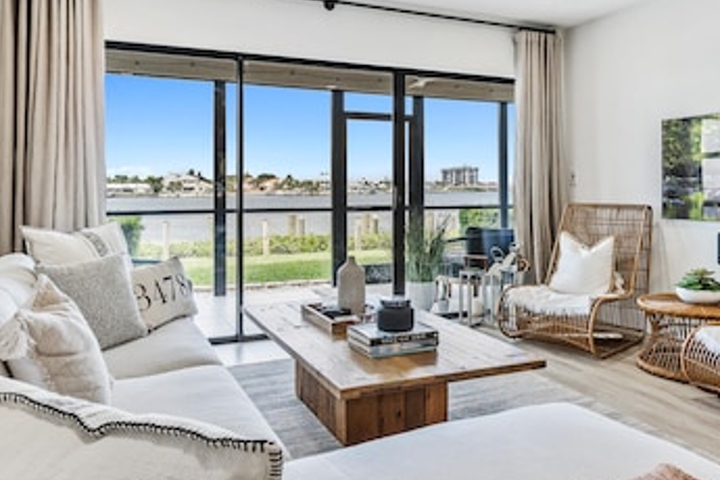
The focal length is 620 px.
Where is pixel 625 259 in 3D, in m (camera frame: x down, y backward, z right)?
(0.14, -4.56, 1.99)

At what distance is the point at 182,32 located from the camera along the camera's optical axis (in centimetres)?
414

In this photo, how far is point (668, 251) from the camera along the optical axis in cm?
448

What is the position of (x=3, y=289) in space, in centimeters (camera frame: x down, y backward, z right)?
(17, -249, -135)

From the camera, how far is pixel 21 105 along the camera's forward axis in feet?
12.2

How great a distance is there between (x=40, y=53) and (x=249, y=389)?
91.0 inches

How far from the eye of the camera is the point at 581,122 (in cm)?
525

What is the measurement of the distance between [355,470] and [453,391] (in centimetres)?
208

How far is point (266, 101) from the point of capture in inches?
180

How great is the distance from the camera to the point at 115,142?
4.36 meters

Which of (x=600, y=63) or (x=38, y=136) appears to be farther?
(x=600, y=63)

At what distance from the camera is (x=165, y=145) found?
4447mm

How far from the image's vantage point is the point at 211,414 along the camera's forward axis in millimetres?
1974

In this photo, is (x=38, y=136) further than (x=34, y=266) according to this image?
Yes

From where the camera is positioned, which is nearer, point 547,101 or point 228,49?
point 228,49

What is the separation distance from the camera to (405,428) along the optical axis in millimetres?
2721

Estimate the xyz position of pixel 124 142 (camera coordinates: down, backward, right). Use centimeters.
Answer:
(-69, -438, -163)

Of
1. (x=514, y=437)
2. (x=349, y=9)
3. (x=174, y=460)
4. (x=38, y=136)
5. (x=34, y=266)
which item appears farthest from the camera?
(x=349, y=9)

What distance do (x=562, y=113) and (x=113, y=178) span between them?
3668 millimetres

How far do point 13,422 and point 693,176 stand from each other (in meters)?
4.43

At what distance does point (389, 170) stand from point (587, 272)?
5.65ft

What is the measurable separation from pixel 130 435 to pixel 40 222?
3485mm

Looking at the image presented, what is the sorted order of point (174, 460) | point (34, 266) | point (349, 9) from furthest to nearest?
point (349, 9), point (34, 266), point (174, 460)
